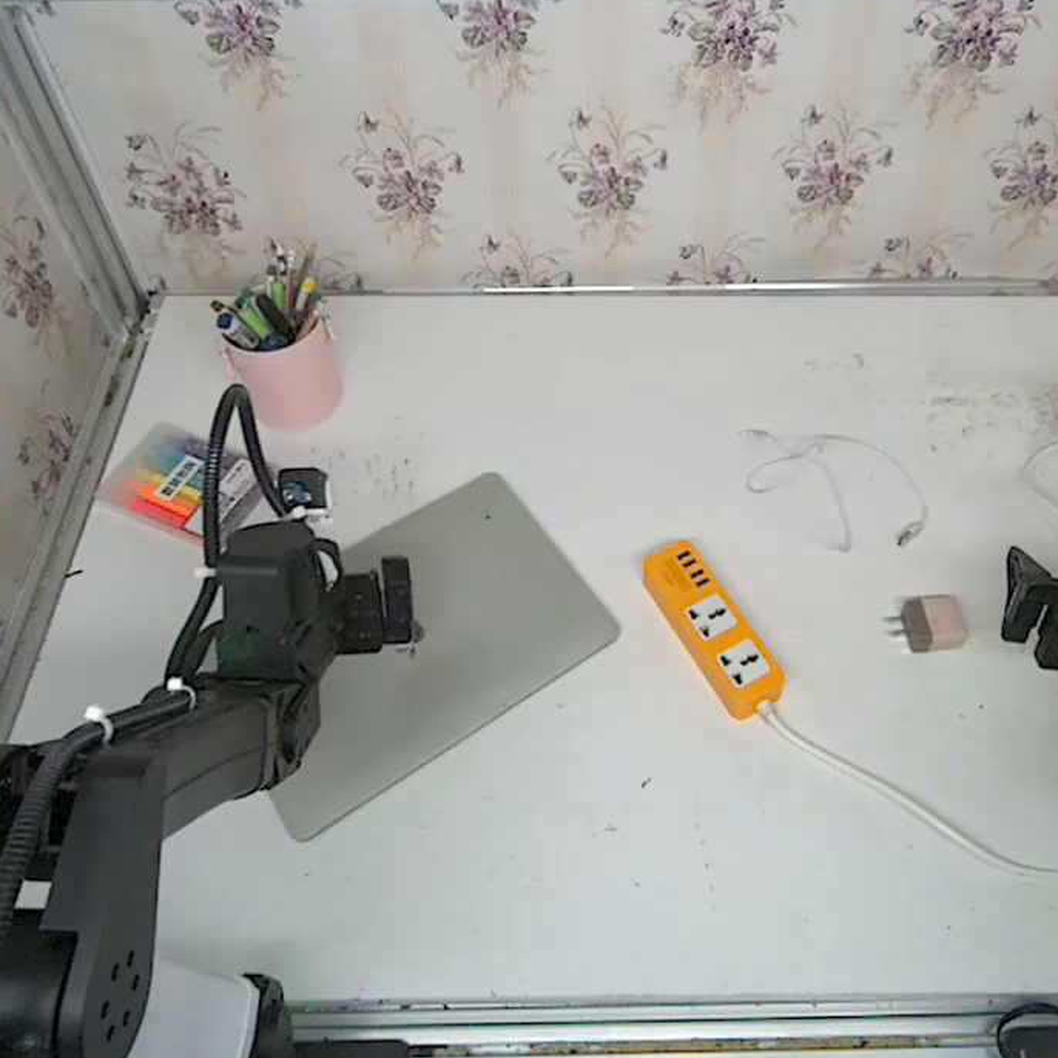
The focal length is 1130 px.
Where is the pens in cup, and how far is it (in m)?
(287, 304), 1.049 m
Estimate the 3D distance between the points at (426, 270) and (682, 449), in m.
0.358
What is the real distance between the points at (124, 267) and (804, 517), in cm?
75.6
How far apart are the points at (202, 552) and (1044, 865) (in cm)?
64.3
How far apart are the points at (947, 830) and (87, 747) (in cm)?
60.5
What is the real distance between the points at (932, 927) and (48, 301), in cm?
97.2
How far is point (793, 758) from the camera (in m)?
0.894
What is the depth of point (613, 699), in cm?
92.7
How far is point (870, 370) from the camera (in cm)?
115.5
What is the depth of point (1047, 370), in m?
1.152
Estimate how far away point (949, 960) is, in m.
0.812
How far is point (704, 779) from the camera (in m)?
0.884
